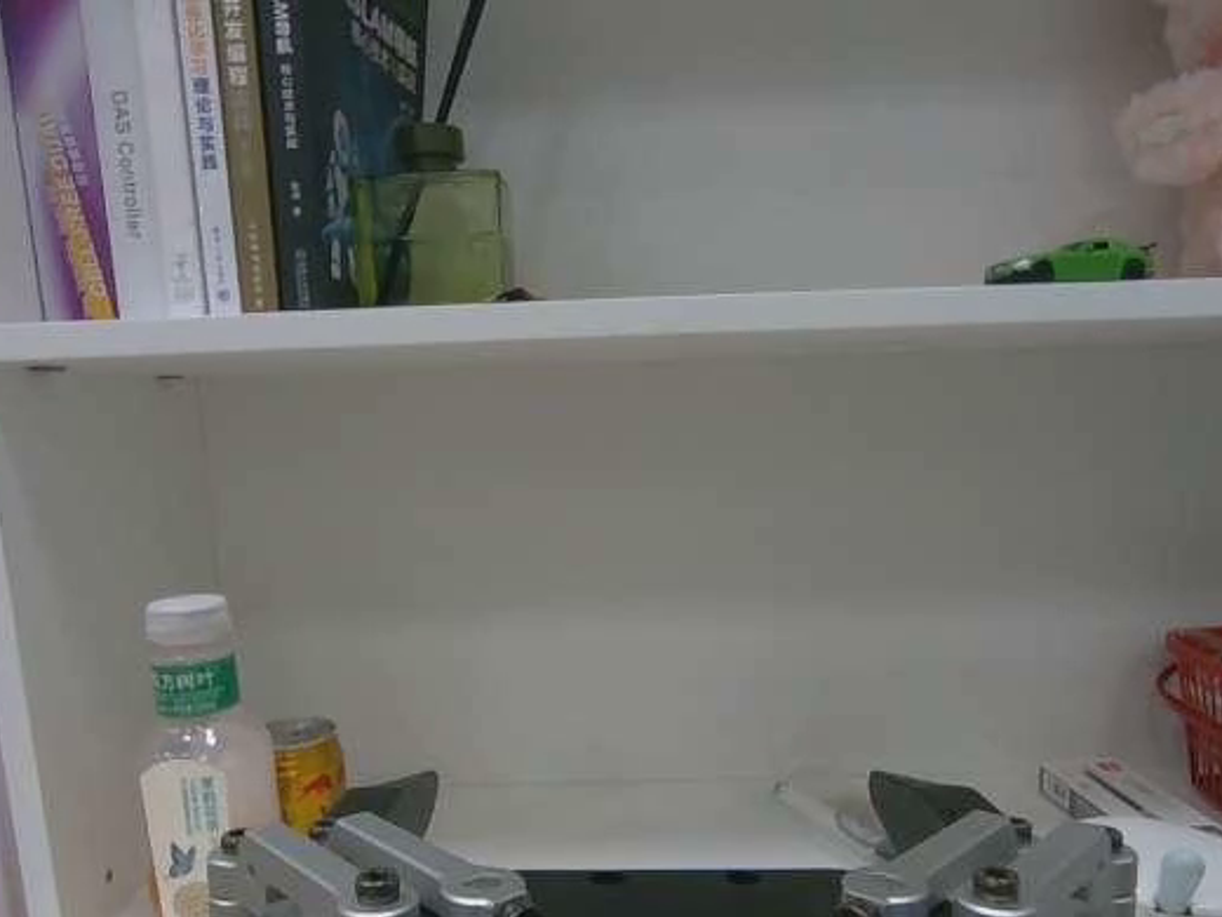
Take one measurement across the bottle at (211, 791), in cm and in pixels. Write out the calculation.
Actual span ~ 6.6 cm
Opposite edges: (142, 791), (276, 791)
Span in the image = 276 - 142 = 134 px
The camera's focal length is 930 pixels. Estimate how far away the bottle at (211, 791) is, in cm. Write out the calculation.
Depth = focal length * actual span / span in the image = 930 * 6.6 / 134 = 45.8 cm
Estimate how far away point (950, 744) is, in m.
0.727
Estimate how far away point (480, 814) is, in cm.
68.5
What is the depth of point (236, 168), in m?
0.486
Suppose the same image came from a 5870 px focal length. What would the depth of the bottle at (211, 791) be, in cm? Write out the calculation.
Depth = focal length * actual span / span in the image = 5870 * 6.6 / 134 = 289.1 cm
